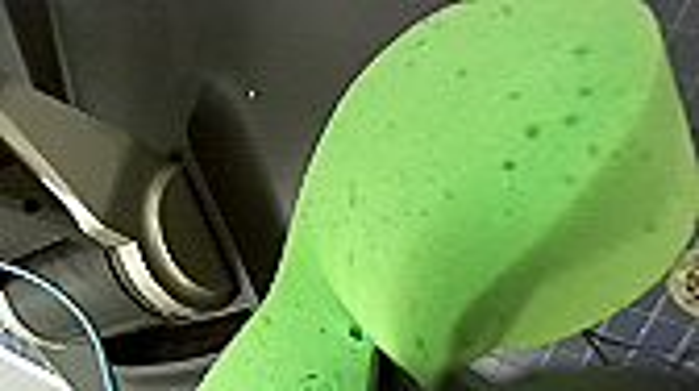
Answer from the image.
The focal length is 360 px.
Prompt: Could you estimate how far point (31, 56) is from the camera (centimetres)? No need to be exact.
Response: 37 cm

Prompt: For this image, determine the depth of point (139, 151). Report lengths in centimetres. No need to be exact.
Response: 25 cm

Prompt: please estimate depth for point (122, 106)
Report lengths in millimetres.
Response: 368 mm

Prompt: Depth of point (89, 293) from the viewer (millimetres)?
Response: 242 mm

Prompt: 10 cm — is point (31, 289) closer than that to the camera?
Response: No

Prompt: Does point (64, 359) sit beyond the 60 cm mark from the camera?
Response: No

